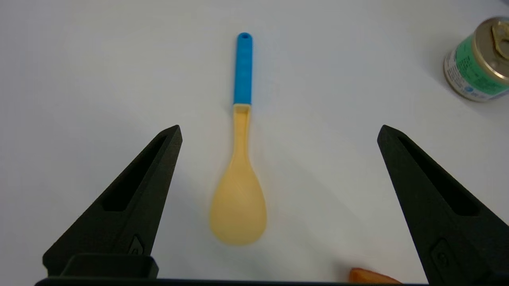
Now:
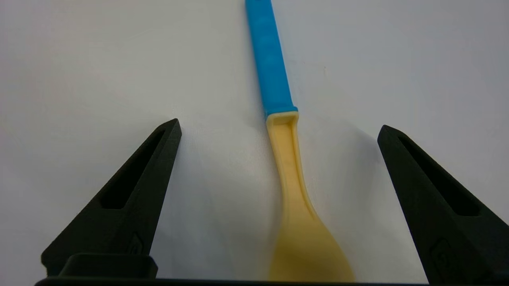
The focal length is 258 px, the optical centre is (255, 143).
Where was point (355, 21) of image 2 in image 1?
[296, 85]
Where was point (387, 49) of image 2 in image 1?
[313, 104]
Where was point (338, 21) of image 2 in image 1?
[286, 84]
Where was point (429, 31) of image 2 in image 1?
[343, 97]
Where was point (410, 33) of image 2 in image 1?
[330, 97]
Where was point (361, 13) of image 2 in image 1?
[302, 81]
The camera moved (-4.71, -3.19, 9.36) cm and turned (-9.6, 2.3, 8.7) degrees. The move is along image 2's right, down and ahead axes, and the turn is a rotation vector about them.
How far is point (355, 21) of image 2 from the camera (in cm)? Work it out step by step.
In image 1: (296, 85)
Lens distortion: small
With the camera's turn undone = (296, 85) rotated by (9.6, -2.3, -8.7) degrees = (274, 33)
Disparity in x = 274 - 355 = -81 px
Pixels from centre = 274 - 255 = 19 px
Depth = (focal length * move right - pixels from centre * move ahead) / disparity = (258 * (-4.71) - 19 * 9.36) / (-81) = (-1215.18 - 177.84) / (-81) = -1393.02 / (-81) = 17.2 cm
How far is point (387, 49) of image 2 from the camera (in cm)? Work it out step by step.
In image 1: (313, 104)
Lens distortion: small
With the camera's turn undone = (313, 104) rotated by (9.6, -2.3, -8.7) degrees = (294, 51)
Disparity in x = 294 - 387 = -93 px
Pixels from centre = 294 - 255 = 39 px
Depth = (focal length * move right - pixels from centre * move ahead) / disparity = (258 * (-4.71) - 39 * 9.36) / (-93) = (-1215.18 - 365.04) / (-93) = -1580.22 / (-93) = 17.0 cm
